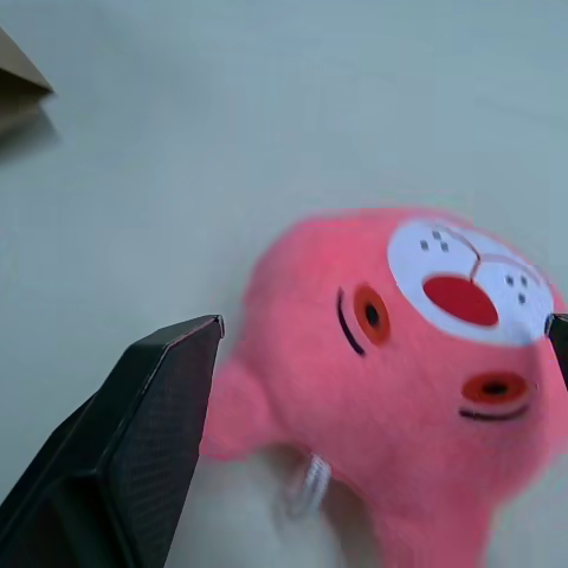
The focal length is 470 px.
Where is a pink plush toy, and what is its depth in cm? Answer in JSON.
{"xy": [394, 355], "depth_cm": 11.3}
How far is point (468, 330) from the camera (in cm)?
11.9
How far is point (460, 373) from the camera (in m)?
0.113
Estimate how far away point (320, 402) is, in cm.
10.7
